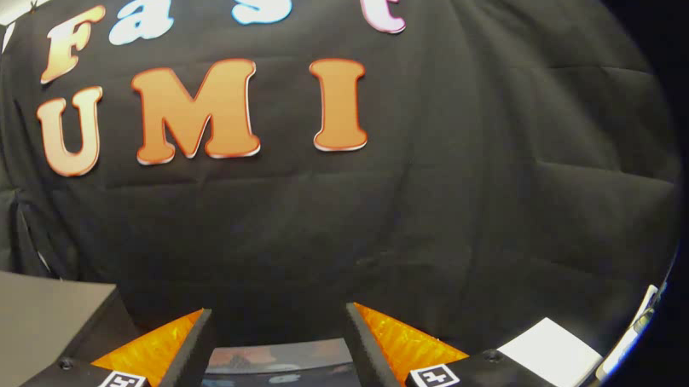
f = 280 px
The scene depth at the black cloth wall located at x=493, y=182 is 982mm.
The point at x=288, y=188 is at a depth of 827mm.
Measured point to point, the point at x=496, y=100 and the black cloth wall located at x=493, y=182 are 373mm apart.
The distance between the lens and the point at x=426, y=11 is 830mm.
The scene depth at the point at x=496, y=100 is 913mm.
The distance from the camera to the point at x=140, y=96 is 605mm.
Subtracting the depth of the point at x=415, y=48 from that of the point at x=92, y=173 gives -240mm.
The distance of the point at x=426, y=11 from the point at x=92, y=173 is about 1429mm.
